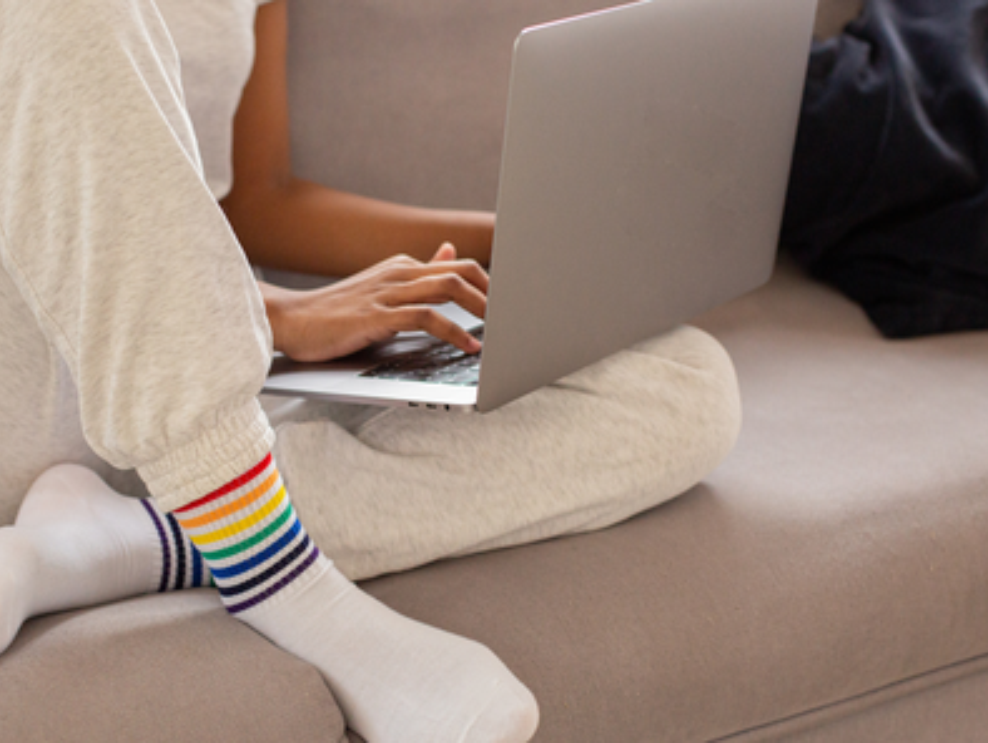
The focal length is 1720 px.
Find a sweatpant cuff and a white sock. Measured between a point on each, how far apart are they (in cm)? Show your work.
Sweatpant cuff: at (211, 458), depth ~ 118.0 cm
White sock: at (56, 558), depth ~ 129.5 cm
Gap across the image ~ 15.3 cm
Depth gap = 129.5 - 118.0 = 11.5 cm
Total distance = sqrt(gap across the image**2 + depth gap**2) = sqrt(15.3**2 + 11.5**2) = 19.1 cm
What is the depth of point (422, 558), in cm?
141.4
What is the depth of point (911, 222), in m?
1.942
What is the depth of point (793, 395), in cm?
175.8
